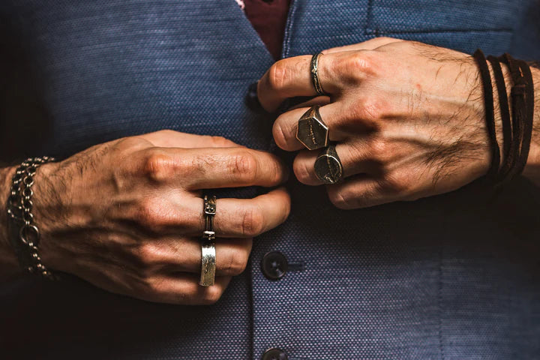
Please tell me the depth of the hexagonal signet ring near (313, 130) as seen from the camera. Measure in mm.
329 mm
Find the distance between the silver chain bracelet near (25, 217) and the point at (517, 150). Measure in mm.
262 mm
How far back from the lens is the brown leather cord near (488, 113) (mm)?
344 mm
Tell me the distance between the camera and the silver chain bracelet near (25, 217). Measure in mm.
371 mm
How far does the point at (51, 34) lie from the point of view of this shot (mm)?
379 mm
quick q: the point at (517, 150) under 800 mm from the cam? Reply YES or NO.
YES
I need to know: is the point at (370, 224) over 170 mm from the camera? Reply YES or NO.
YES
